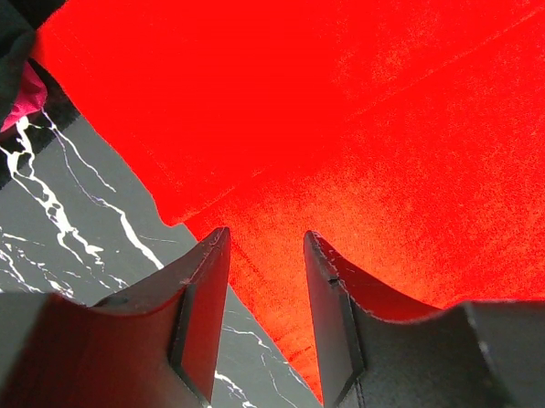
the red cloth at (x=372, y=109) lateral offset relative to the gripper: 4.7 cm right
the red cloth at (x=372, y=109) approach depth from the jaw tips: 4.9 cm
